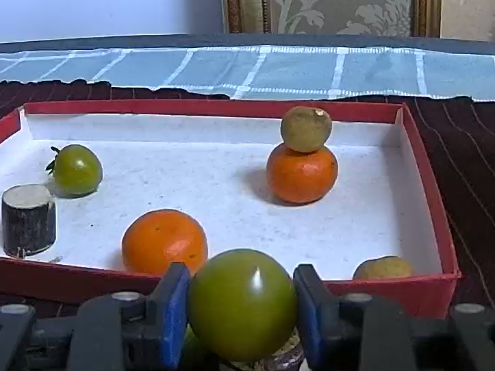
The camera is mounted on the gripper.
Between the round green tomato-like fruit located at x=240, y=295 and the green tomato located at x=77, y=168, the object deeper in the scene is the green tomato.
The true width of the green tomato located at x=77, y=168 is 3 cm.
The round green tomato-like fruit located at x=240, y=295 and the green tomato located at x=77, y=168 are 23 cm apart.
